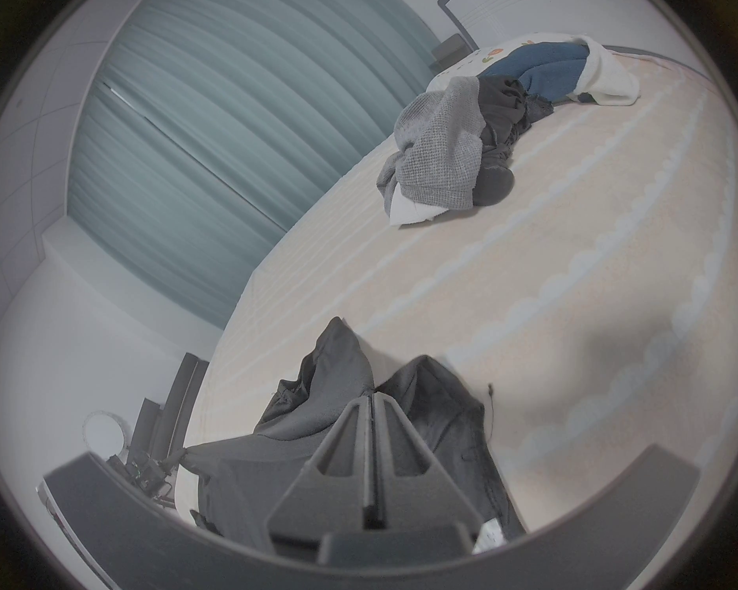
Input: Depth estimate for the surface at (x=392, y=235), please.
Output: approximately 29.3 centimeters
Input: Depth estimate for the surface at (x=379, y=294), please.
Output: approximately 24.1 centimeters
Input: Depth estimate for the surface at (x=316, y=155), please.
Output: approximately 114.8 centimeters
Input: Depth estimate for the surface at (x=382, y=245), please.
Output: approximately 29.5 centimeters
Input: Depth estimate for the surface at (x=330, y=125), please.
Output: approximately 103.2 centimeters
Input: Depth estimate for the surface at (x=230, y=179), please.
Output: approximately 114.6 centimeters
